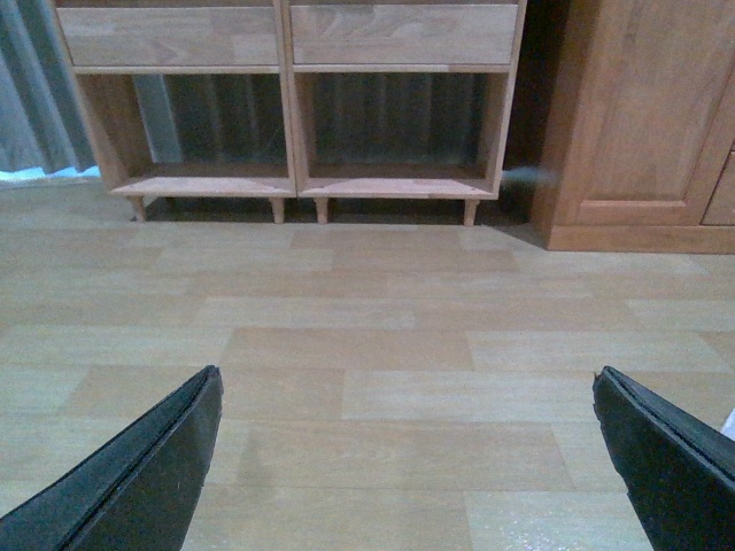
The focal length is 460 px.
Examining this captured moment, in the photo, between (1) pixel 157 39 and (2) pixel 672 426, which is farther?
(1) pixel 157 39

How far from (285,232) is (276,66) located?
17.41 inches

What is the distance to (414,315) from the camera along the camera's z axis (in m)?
1.00

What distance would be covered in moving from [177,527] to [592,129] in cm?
123.2

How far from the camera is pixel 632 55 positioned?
3.283ft

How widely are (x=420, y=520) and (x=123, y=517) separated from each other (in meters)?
0.63

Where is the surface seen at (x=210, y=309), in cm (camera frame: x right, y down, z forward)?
(-34.7, 6.2, 101.0)

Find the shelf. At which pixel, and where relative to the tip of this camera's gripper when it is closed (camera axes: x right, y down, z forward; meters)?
[287, 115], offset (-0.221, -0.466, 1.115)

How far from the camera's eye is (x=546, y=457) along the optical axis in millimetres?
693

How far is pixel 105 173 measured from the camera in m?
1.35

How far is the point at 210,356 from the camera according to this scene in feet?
2.91

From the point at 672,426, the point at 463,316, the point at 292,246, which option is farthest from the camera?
the point at 292,246

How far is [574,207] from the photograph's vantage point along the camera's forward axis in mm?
1199

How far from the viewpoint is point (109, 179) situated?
4.478ft

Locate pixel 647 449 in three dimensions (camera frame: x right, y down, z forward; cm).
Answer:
(5.1, 3.1, 8.3)

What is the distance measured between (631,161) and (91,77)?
1.45 metres

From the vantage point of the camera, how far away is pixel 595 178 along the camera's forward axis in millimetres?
1154

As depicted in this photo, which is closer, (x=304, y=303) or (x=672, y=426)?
(x=672, y=426)
